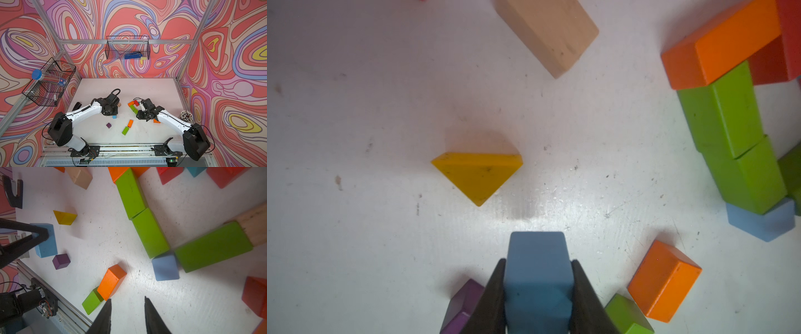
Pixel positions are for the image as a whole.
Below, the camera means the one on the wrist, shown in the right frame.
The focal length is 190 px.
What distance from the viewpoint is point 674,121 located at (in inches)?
6.25

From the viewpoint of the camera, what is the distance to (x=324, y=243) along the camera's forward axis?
5.68 inches

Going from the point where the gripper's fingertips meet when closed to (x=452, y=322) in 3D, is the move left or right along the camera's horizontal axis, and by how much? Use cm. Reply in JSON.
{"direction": "left", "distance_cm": 6.3}

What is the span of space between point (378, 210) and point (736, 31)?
0.912 feet

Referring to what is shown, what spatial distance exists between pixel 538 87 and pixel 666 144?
0.397ft

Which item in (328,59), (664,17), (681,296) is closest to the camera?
(328,59)

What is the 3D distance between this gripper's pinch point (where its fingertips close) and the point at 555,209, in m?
0.07

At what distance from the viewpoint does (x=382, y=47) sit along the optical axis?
12.2cm

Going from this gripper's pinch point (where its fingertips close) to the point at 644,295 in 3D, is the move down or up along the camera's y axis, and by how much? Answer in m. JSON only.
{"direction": "down", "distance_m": 0.065}

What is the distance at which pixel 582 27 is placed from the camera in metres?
0.11

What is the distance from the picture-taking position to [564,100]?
142 mm

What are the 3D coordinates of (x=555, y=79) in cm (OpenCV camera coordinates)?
(1.5, -5.9, 13.8)

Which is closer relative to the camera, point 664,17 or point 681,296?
point 664,17

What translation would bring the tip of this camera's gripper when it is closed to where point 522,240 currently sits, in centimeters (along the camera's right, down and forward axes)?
(-0.6, -1.3, 0.2)

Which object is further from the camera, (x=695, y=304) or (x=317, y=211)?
(x=695, y=304)

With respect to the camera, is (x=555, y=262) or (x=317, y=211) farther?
(x=317, y=211)

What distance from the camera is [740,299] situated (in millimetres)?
220

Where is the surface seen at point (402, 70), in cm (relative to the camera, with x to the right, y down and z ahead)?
(-8.9, -5.9, 12.6)

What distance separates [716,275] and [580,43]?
0.886ft

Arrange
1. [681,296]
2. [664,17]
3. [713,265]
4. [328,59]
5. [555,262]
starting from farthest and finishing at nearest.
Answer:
[713,265] → [681,296] → [664,17] → [328,59] → [555,262]

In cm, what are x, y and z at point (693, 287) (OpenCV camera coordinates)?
(17.5, 12.9, 20.6)

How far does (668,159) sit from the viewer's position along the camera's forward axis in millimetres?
166

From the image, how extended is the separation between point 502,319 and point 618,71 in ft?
0.53

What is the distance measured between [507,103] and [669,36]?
0.13 meters

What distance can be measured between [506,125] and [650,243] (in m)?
0.17

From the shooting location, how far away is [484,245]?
16.2 cm

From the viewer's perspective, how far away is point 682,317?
0.21m
